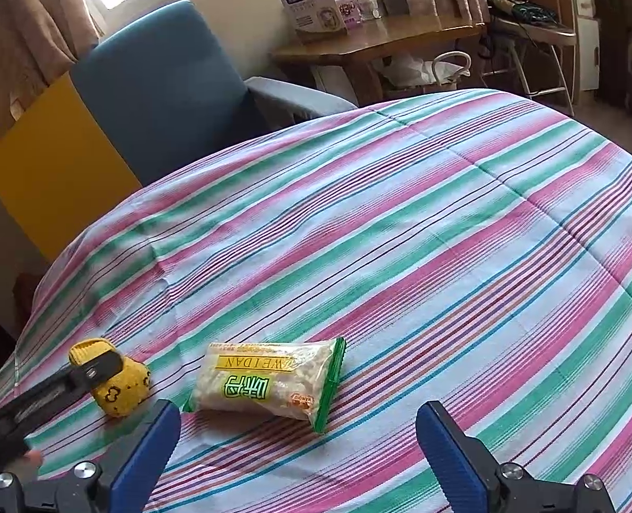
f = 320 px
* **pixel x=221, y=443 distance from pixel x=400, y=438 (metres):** 0.12
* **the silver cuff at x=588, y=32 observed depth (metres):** Not in view
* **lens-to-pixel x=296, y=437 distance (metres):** 0.17
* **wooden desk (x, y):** x=379, y=46
